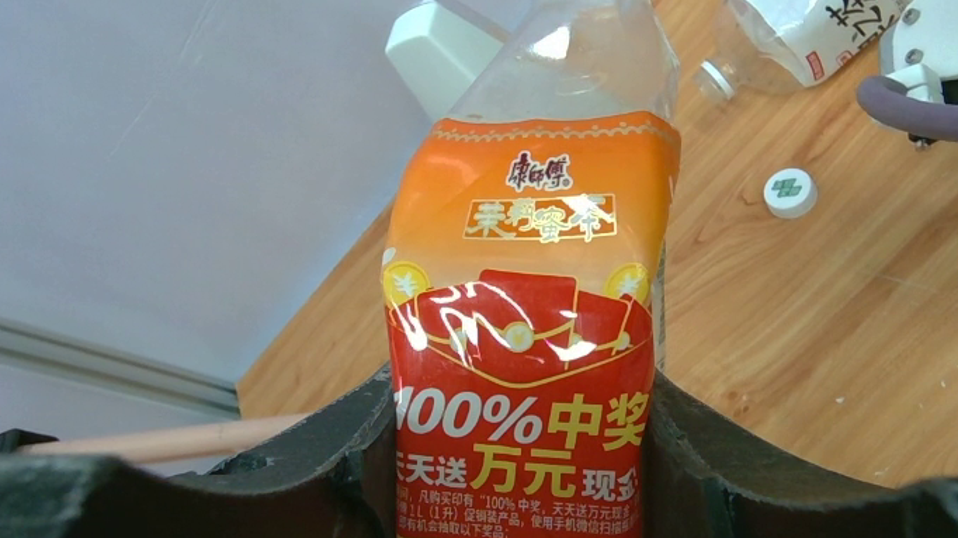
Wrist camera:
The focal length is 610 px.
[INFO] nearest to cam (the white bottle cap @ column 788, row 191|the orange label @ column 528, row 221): The orange label
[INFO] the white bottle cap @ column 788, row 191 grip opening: 1.2 inches
